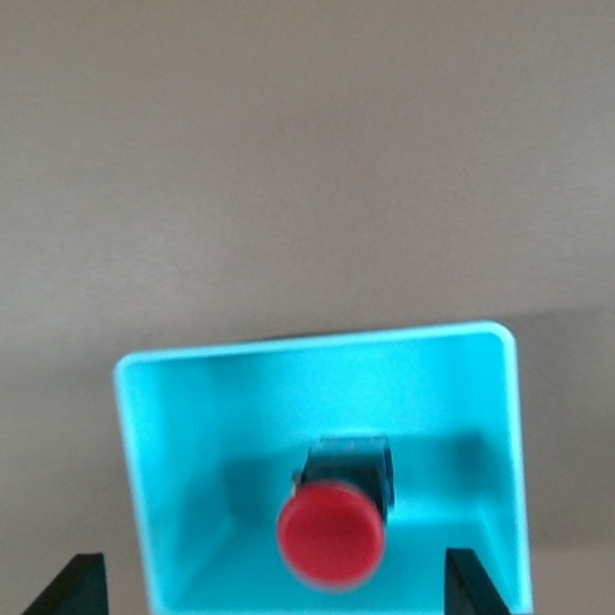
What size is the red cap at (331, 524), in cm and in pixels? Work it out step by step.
True size ≈ 3.7 cm
Edges: (331, 482), (331, 589)
Size in the image = 589 − 482 = 107 px
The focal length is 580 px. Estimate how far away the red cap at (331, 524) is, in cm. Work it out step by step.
Distance from the camera = focal length × true size ÷ size in the image = 580 × 3.7 ÷ 107 = 20.1 cm
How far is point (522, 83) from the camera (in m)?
0.24
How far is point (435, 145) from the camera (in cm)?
24.8
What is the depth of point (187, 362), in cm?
24.5
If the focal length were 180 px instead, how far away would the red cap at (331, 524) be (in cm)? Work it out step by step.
Distance from the camera = focal length × true size ÷ size in the image = 180 × 3.7 ÷ 107 = 6.2 cm
